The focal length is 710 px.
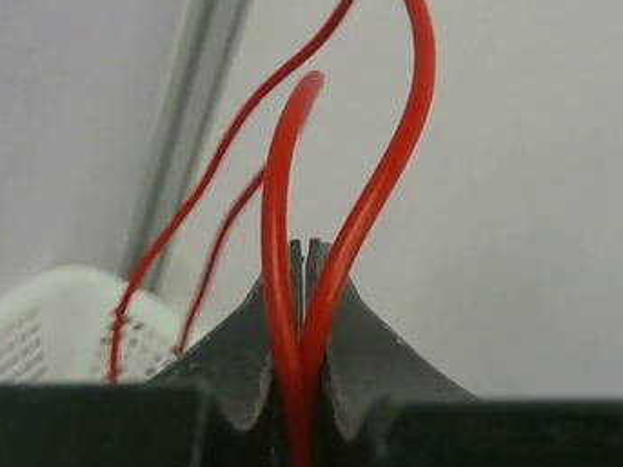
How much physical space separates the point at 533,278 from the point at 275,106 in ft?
0.693

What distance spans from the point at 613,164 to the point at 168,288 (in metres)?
0.394

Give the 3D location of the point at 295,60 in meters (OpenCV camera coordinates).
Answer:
(-0.011, -0.115, 0.466)

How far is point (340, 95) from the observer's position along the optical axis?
1.552ft

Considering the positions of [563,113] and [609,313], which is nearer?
[563,113]

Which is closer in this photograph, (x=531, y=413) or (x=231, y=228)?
(x=531, y=413)

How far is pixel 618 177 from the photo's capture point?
0.416 metres

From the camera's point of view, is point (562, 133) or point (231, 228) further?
point (231, 228)

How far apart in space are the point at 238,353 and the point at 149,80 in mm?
418

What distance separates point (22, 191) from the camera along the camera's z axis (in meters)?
0.425

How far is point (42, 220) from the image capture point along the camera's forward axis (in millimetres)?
466

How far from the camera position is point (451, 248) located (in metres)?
0.492

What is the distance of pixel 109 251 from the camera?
1.923ft

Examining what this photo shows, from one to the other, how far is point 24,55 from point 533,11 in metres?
0.276

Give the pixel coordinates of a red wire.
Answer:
(418,80)

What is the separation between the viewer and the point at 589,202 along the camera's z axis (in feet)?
1.417

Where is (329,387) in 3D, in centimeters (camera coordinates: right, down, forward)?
(0.2, 1.7, 7.9)

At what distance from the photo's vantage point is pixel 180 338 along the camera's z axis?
512 millimetres
